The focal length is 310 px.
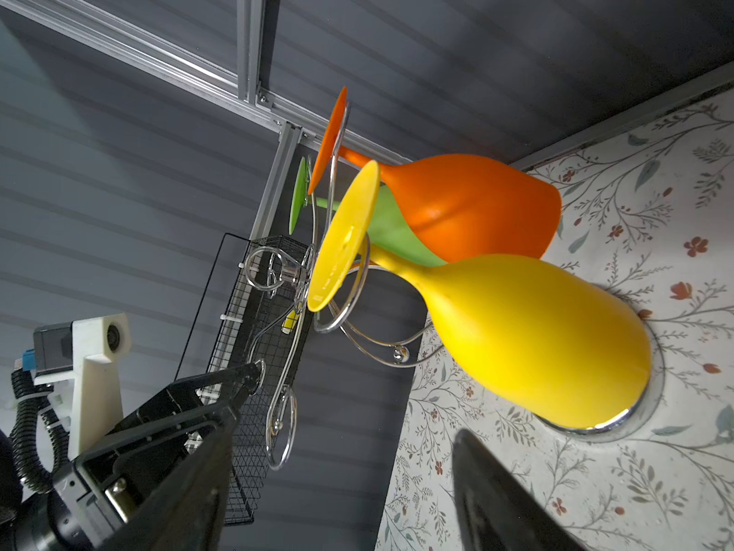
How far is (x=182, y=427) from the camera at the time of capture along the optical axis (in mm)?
178

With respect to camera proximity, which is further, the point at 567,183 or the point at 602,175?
the point at 567,183

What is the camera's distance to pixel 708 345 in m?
0.281

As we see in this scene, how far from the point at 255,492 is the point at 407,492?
0.272 m

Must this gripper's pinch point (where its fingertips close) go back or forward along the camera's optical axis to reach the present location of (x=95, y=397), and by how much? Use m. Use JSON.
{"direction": "forward", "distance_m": 0.103}

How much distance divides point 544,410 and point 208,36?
24.36 inches

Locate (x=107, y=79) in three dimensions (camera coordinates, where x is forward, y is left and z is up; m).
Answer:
(0.485, 0.444, 0.315)

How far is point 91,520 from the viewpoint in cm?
15.9

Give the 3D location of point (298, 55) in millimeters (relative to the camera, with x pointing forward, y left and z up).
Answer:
(458, 106, 315)

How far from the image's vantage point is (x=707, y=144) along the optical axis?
0.319 metres

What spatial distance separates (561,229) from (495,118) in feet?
0.624

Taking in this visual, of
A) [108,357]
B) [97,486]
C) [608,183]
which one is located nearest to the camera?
[97,486]

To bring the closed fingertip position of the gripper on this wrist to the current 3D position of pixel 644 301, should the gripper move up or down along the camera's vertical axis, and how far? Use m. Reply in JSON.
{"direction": "up", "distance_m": 0.025}

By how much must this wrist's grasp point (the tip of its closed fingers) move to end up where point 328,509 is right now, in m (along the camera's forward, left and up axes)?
(0.517, 0.069, -0.383)

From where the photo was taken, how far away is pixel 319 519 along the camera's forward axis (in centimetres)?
60.5

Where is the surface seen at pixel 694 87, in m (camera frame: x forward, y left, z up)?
(0.349, -0.340, 0.184)

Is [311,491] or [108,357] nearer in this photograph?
[108,357]

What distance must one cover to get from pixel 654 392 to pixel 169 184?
690 millimetres

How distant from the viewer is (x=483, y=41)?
37.4 centimetres

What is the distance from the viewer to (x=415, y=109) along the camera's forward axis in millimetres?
512

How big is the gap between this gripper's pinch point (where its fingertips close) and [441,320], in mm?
97

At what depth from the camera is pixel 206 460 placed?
7.4 cm

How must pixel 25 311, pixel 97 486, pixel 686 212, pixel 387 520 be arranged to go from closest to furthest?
pixel 97 486 → pixel 686 212 → pixel 25 311 → pixel 387 520

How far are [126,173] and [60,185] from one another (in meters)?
0.096

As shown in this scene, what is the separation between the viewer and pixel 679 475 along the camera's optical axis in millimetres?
276

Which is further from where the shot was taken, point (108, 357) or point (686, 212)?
point (686, 212)

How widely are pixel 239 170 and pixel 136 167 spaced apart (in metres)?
0.170
